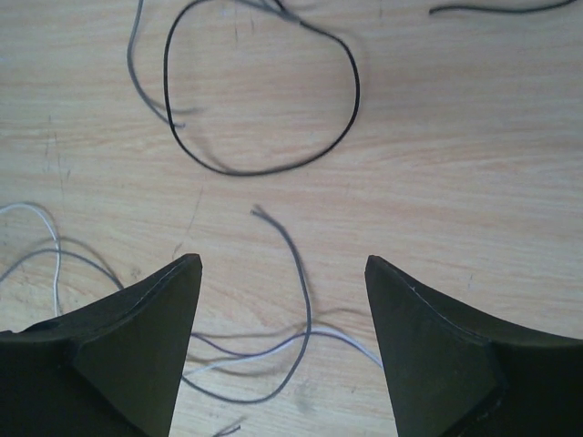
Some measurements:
Tell me the distance between the camera and the spot at pixel (292, 60). Answer in centimeters.

24.2cm

Give the depth of the spot at pixel (404, 422) relative to the camera. Answer in centimeters.

10.4cm

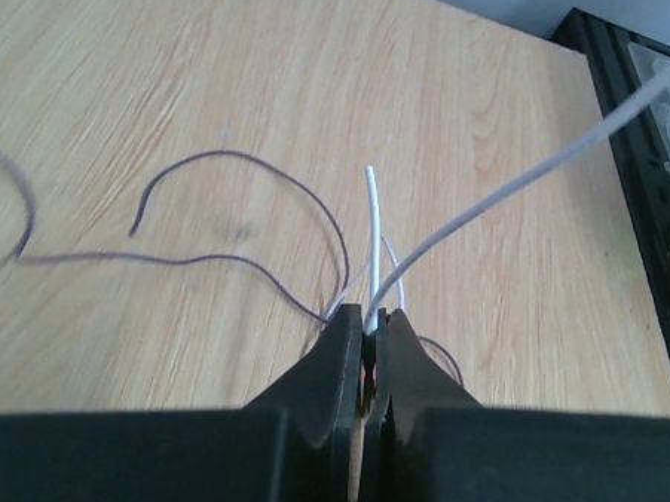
Tell me the distance between the camera and the spot at pixel (302, 303). Answer in centimeters.

29.6cm

Give the depth of the spot at pixel (229, 351) relative to the camera. Answer in centimeters.

27.0cm

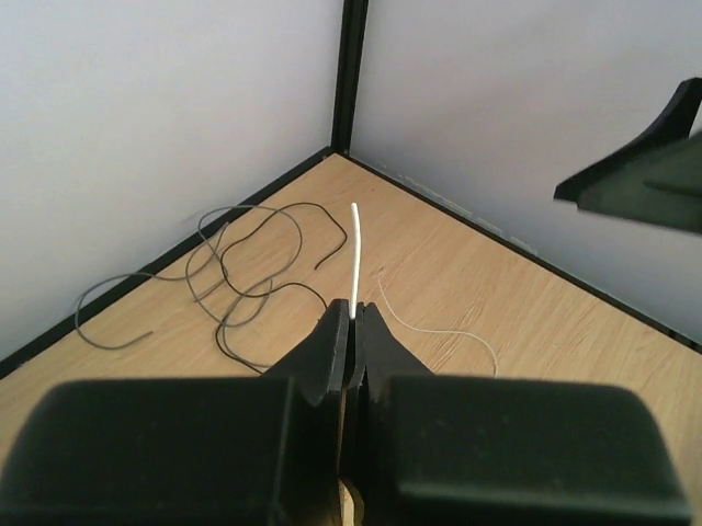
Tell me the distance between the camera and the spot at pixel (183, 206). Answer in centimeters.

62.0cm

Give the depth of the spot at pixel (324, 98) relative to the camera. Answer in centimeters.

76.4cm

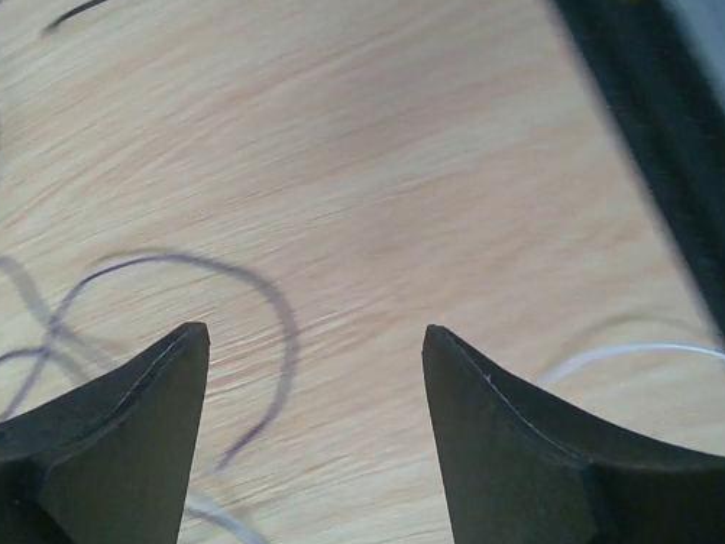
Tell me the distance between the camera and the spot at pixel (417, 411). Answer in centimeters.

26.1cm

Give the depth of the spot at pixel (641, 73) relative to the camera. Answer in centimeters.

27.7cm

